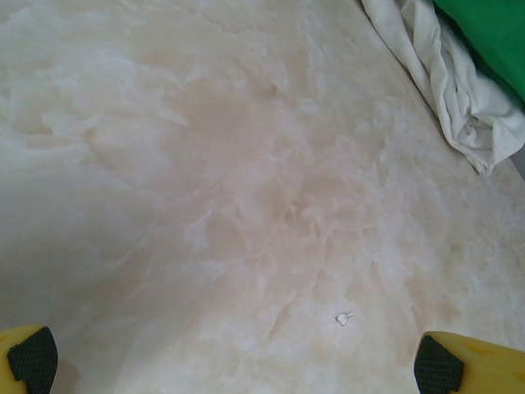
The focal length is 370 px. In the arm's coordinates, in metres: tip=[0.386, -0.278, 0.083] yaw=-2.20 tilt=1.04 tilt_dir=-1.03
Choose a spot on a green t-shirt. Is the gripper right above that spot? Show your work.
Green t-shirt: pixel (488, 35)
Where the gripper would land: (142, 361)
Offset right in the image: about 0.265 m
Offset up in the image: about 0.290 m
Image right, in the arm's axes = (cos(yaw), sin(yaw)) = (cos(-2.20), sin(-2.20)) = (-0.589, -0.808)
Image up, in the arm's axes = (-sin(yaw), cos(yaw)) = (0.808, -0.589)
Move = offset right * image right + offset up * image up = 0.265 * (-0.589, -0.808) + 0.290 * (0.808, -0.589) = (0.078, -0.385) m
Target = tip + move = (0.386, -0.278) + (0.078, -0.385) = (0.464, -0.663) m
Distance to move = sqrt(0.078^2 + (-0.385)^2) = 0.393 m
Lined up (within 0.02 m)? 0.393 >= 0.02, so no
